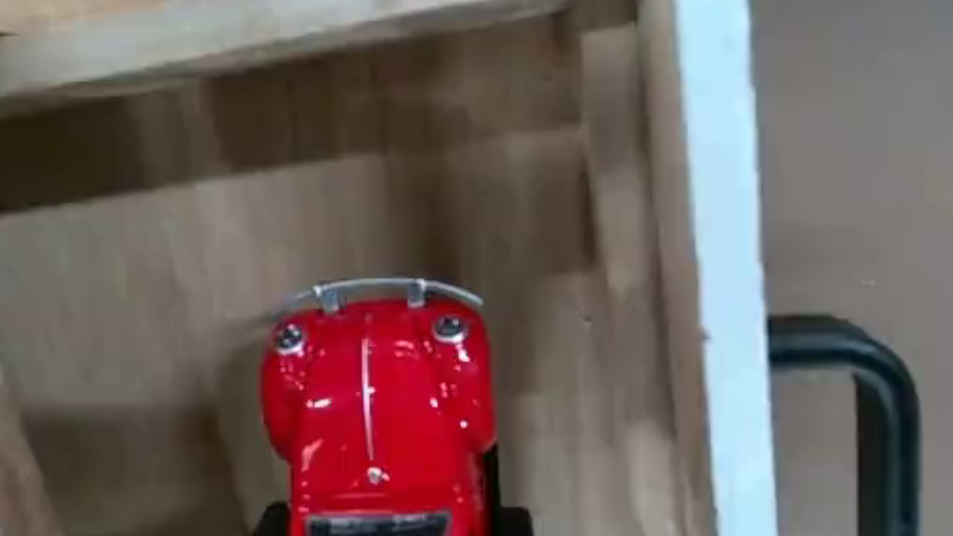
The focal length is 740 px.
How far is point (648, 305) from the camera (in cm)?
14.3
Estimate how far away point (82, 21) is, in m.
0.113
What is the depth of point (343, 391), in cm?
13.2
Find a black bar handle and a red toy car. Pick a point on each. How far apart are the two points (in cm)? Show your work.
Black bar handle: at (806, 341), depth ≈ 13.6 cm
Red toy car: at (376, 387), depth ≈ 13.2 cm
Gap across the image ≈ 8.0 cm
Depth gap = 13.6 − 13.2 = 0.4 cm
Total distance = √(gap across the image² + depth gap²) = √(8.0² + 0.4²) = 8.0 cm
